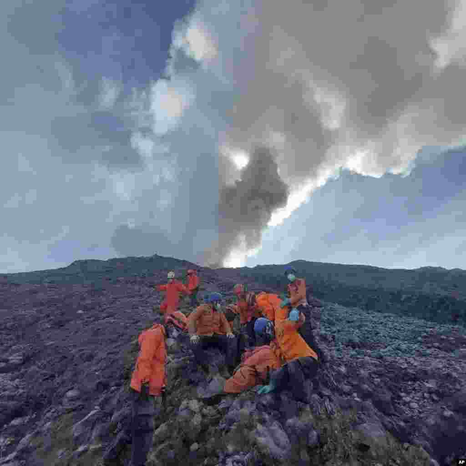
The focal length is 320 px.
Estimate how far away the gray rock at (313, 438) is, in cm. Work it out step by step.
Opposite edges: (313, 430), (313, 447)
Real size ≈ 29.3 cm
Size in pixels = 447 - 430 = 17 px
Depth = focal length * real size / size in pixels = 320 * 29.3 / 17 = 551.5 cm
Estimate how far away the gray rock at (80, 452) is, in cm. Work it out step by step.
Opposite edges: (75, 457), (87, 446)
Real size ≈ 31.6 cm
Size in pixels = sqrt((87 - 75)^2 + (457 - 446)^2) = 16 px
Depth = focal length * real size / size in pixels = 320 * 31.6 / 16 = 632.0 cm
